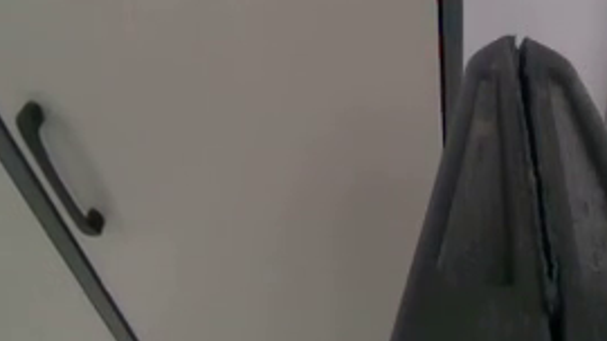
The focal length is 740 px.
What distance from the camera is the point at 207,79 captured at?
0.379 m

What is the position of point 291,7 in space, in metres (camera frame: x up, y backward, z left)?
(0.074, -0.338, 0.006)

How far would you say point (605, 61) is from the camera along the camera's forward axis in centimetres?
68.5

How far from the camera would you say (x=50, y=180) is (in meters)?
0.433

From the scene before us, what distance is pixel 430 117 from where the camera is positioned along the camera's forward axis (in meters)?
0.377

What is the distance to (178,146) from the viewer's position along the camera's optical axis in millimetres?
420

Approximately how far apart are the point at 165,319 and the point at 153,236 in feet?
0.326

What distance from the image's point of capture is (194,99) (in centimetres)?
39.1

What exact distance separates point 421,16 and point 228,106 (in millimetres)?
115

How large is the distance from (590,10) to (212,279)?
40.4cm

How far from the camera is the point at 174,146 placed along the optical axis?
421 mm

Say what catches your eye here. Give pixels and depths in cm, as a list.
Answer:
- dark cabinet [147,131]: 41.4 cm

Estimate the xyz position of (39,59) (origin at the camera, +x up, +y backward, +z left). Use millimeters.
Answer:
(55, -385, 124)

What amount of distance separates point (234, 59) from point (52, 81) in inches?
3.72

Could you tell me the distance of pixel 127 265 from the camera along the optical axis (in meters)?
0.513
